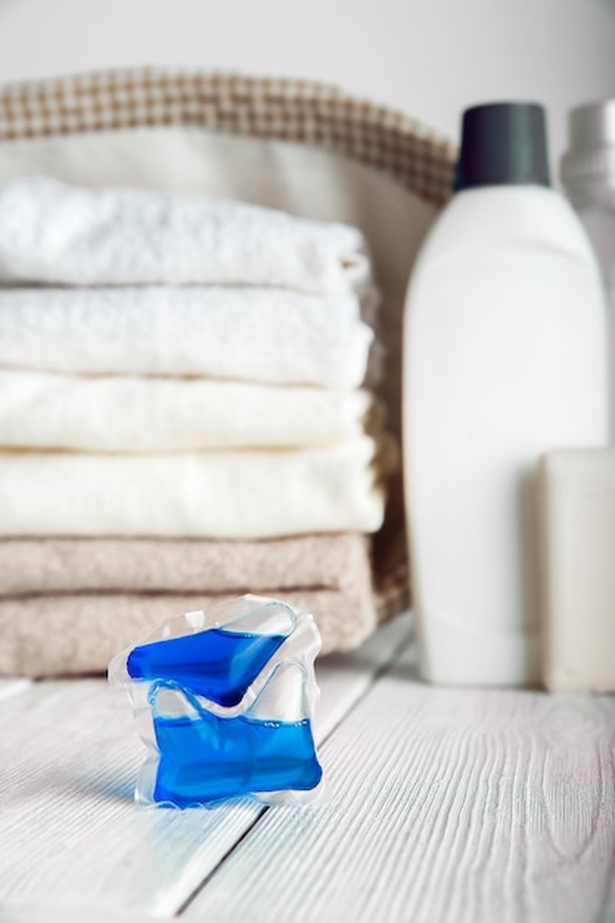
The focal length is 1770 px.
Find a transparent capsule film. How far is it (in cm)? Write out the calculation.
Position in the image: (227, 706)
Opposite edges: (208, 805), (248, 596)
Size in pixels = sqrt((248 - 208)**2 + (805 - 596)**2) = 213 px
True size ~ 5.8 cm
Distance from the camera = focal length * true size / size in pixels = 1770 * 5.8 / 213 = 48.2 cm
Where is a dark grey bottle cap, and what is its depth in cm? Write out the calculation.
Position in the image: (503, 146)
Opposite edges: (456, 170), (544, 127)
Size in pixels = sqrt((544 - 456)**2 + (170 - 127)**2) = 98 px
True size ~ 3.5 cm
Distance from the camera = focal length * true size / size in pixels = 1770 * 3.5 / 98 = 63.2 cm
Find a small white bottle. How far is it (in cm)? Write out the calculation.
Position in the image: (496, 395)
Opposite edges: (469, 683), (518, 103)
Size in pixels = sqrt((518 - 469)**2 + (683 - 103)**2) = 582 px
True size ~ 20.6 cm
Distance from the camera = focal length * true size / size in pixels = 1770 * 20.6 / 582 = 62.6 cm
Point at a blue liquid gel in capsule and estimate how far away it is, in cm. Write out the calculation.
Position in the image: (232, 758)
Opposite edges: (160, 761), (314, 754)
Size in pixels = sqrt((314 - 160)**2 + (761 - 754)**2) = 154 px
True size ~ 4.2 cm
Distance from the camera = focal length * true size / size in pixels = 1770 * 4.2 / 154 = 48.3 cm
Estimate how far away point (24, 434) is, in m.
0.641
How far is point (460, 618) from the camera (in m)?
0.630
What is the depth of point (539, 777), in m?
0.499
